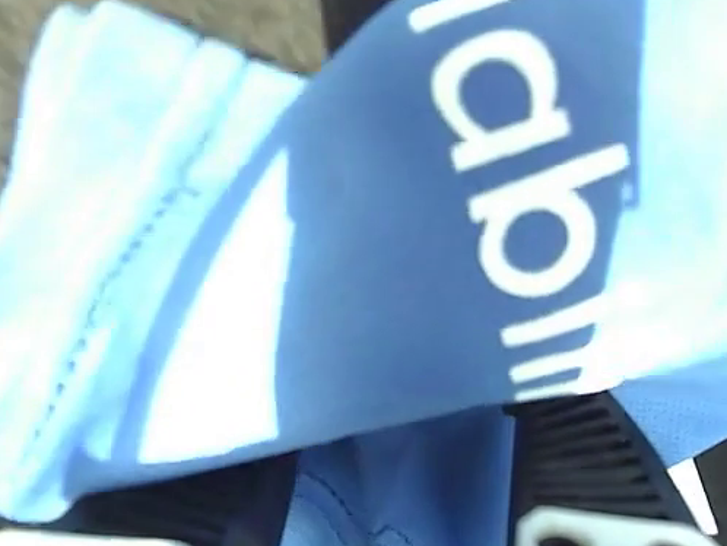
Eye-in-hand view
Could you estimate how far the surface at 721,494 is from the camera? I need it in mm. 160 millimeters.
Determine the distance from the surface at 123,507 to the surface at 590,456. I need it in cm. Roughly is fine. 6 centimeters.
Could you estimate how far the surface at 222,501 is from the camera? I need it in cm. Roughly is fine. 9 centimeters.
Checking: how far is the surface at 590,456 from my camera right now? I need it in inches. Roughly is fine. 4 inches.
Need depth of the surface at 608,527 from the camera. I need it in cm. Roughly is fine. 8 centimeters.
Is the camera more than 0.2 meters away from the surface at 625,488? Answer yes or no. No.
